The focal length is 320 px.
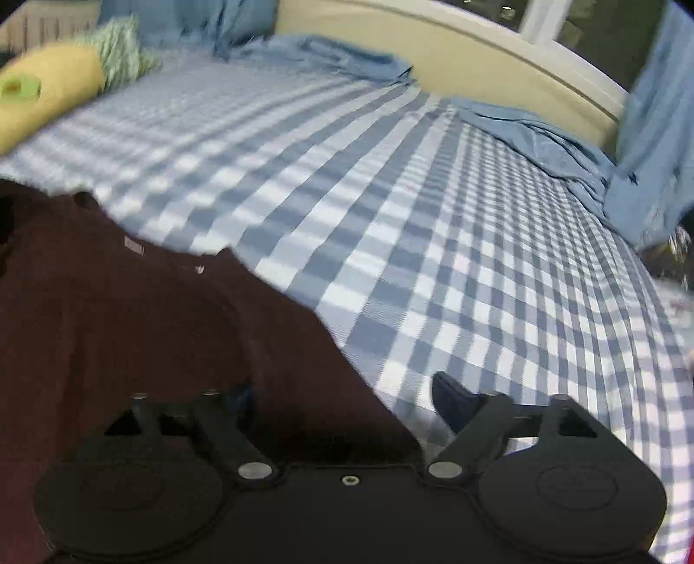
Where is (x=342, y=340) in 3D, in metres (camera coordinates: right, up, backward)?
(-0.006, -0.030, -0.229)

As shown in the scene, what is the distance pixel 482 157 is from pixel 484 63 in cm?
47.4

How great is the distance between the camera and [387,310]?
25.6cm

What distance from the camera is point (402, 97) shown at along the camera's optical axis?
0.70m

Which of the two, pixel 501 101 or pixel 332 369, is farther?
pixel 501 101

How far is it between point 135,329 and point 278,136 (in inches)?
13.43

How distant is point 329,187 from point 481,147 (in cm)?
42.1

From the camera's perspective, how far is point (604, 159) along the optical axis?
613 millimetres

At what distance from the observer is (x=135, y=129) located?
1.250 ft

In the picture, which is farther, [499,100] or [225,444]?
[499,100]

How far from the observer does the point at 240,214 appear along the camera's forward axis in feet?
0.95

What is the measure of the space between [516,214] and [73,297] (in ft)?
1.75

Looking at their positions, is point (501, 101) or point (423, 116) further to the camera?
point (501, 101)

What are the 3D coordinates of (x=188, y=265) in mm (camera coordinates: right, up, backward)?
(-130, 26, -235)

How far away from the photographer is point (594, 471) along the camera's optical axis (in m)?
0.04

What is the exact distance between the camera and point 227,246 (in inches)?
10.13

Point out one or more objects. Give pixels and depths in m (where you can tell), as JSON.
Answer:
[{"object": "bed", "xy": [463, 210], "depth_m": 0.387}, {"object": "cream window ledge", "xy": [499, 33]}]

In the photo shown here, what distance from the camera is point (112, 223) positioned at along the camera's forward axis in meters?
0.24
